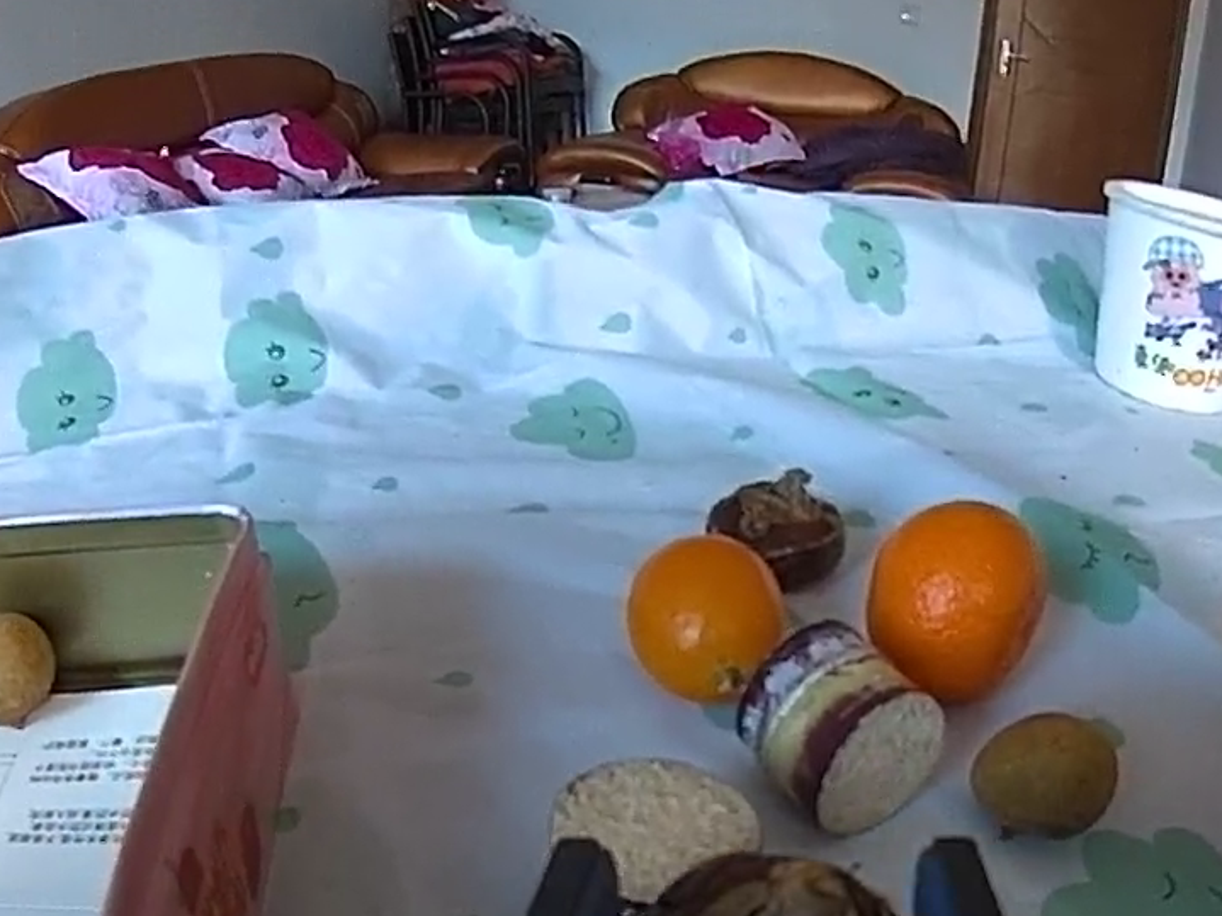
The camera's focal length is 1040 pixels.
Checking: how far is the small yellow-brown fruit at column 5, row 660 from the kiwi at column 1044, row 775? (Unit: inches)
8.8 inches.
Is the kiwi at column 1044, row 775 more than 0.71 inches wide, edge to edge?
Yes.
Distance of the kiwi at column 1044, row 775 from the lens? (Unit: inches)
7.8 inches.
